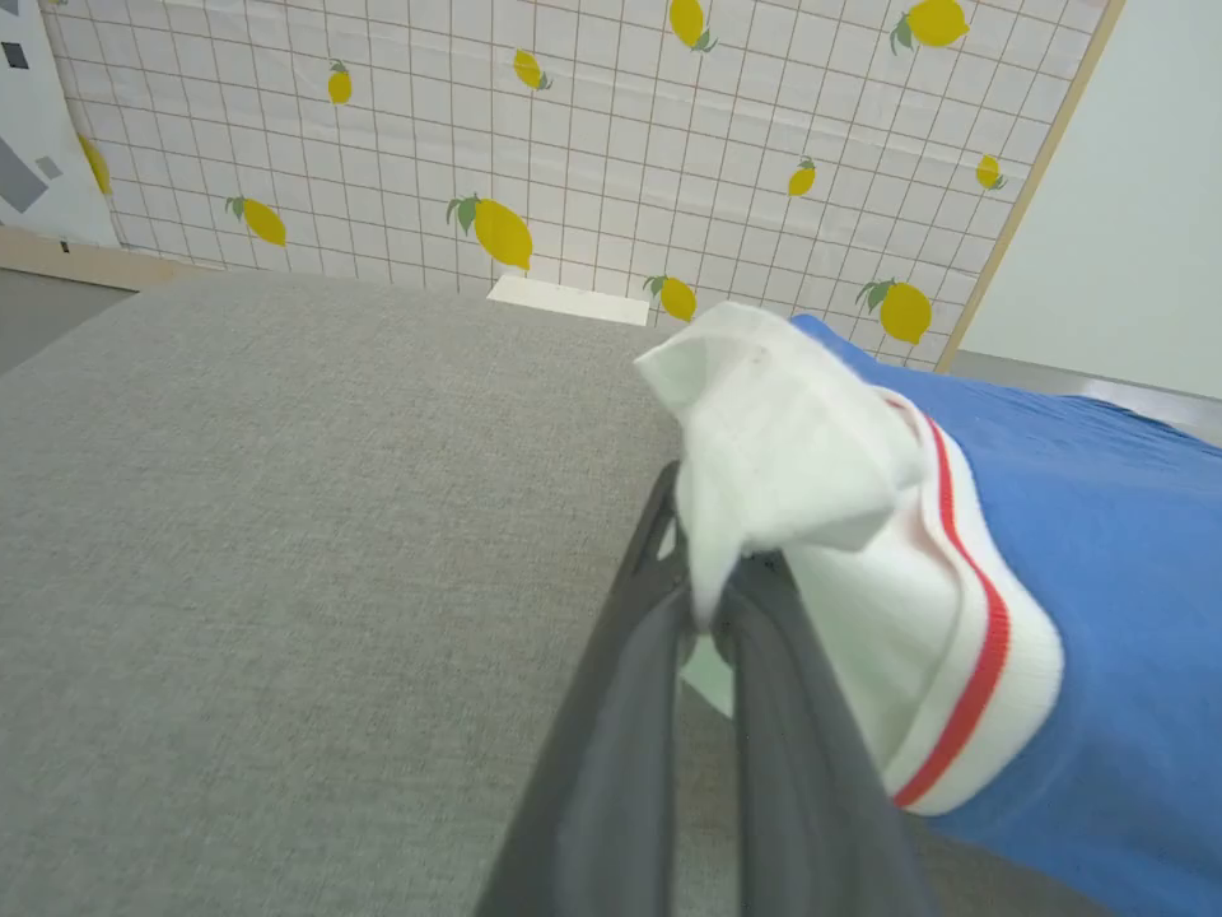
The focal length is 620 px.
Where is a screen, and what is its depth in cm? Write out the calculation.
Pixel: (579, 126)
Endpoints: (112, 184), (1035, 184)
Size in pixels = 1035 - 112 = 923 px
Real size ≈ 126.2 cm
Depth = focal length × real size / size in pixels = 620 × 126.2 / 923 = 84.8 cm
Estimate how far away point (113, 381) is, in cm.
28.2
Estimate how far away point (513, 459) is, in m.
0.27
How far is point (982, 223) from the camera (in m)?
0.84
